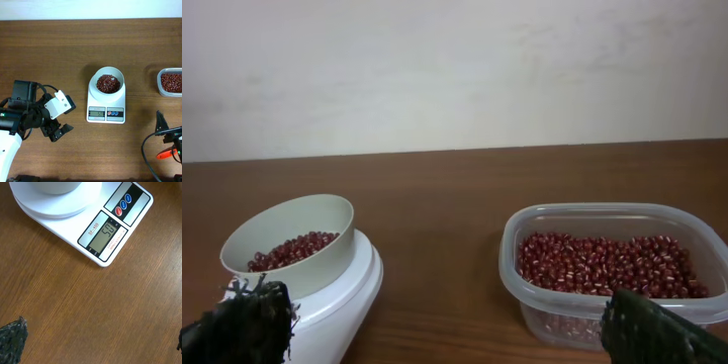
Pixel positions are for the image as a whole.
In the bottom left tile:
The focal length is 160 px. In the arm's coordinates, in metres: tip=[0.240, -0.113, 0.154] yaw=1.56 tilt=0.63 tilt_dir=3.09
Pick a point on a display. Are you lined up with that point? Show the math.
Display: pixel (105, 234)
Where the gripper would land if it went straight down: (102, 312)
Error right in the picture ≈ 0.003 m
Error up in the picture ≈ 0.123 m
Picture right, in the arm's axes = (cos(yaw), sin(yaw)) = (cos(1.56), sin(1.56)) = (0.011, 1.000)
Picture up, in the arm's axes = (-sin(yaw), cos(yaw)) = (-1.000, 0.011)
Move = error right × picture right + error up × picture up = 0.003 × (0.011, 1.000) + 0.123 × (-1.000, 0.011) = (-0.123, 0.004) m
Target = tip + move = (0.240, -0.113) + (-0.123, 0.004) = (0.117, -0.109) m
Length of the move = √((-0.123)² + 0.004²) = 0.123 m
Lined up (within 0.02 m)? 0.123 ≥ 0.02, so no
